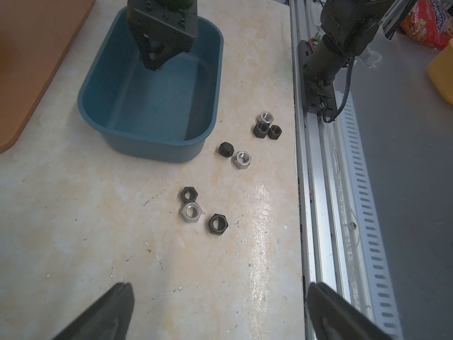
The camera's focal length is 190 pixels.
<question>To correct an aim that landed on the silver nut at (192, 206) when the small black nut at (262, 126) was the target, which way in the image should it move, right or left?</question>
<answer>right</answer>
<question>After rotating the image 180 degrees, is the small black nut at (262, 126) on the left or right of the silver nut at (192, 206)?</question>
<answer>left</answer>
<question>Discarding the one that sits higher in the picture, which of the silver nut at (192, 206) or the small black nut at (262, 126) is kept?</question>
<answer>the silver nut</answer>
